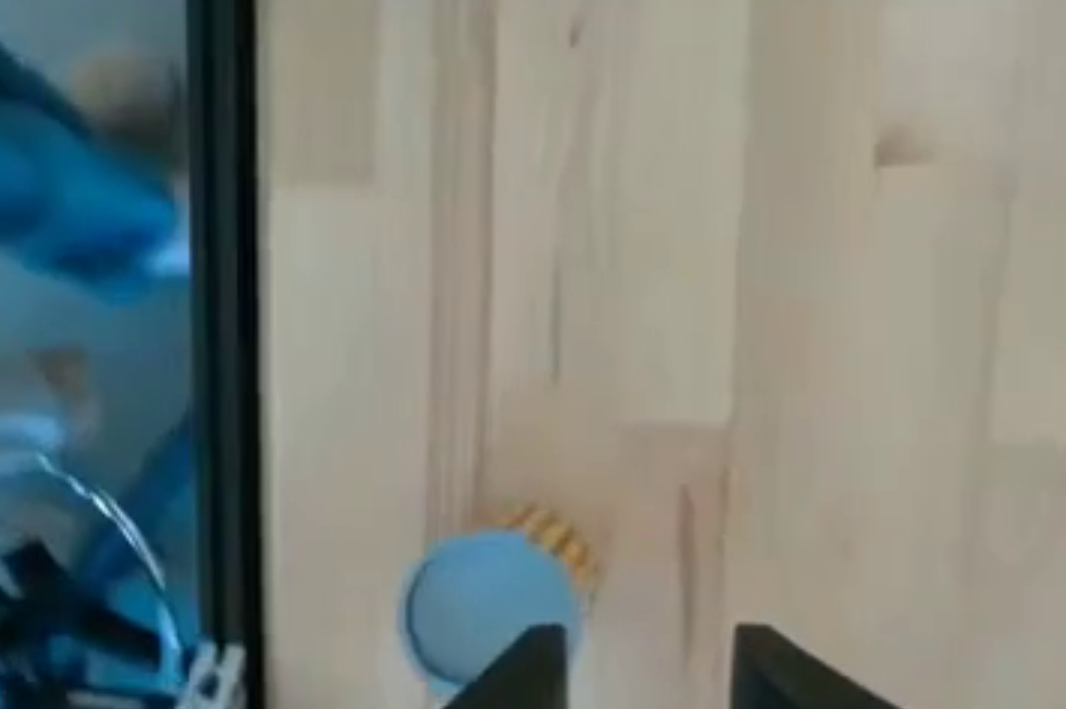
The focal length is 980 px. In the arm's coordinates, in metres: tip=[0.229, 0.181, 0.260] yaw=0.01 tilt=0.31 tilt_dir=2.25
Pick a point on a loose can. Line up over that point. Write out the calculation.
Loose can: pixel (484, 605)
Going straight down, the gripper lands at: (738, 469)
Error right in the image ~ -0.085 m
Error up in the image ~ -0.046 m
Image right, in the arm's axes = (cos(yaw), sin(yaw)) = (cos(0.01), sin(0.01)) = (1.000, 0.010)
Image up, in the arm's axes = (-sin(yaw), cos(yaw)) = (-0.010, 1.000)
Move = error right * image right + error up * image up = -0.085 * (1.000, 0.010) + (-0.046) * (-0.010, 1.000) = (-0.085, -0.047) m
New position = tip + move = (0.229, 0.181) + (-0.085, -0.047) = (0.144, 0.134) m
Length of the move = sqrt((-0.085)**2 + (-0.047)**2) = 0.097 m
Lined up to begin with (within 0.02 m)? 0.097 >= 0.02, so no
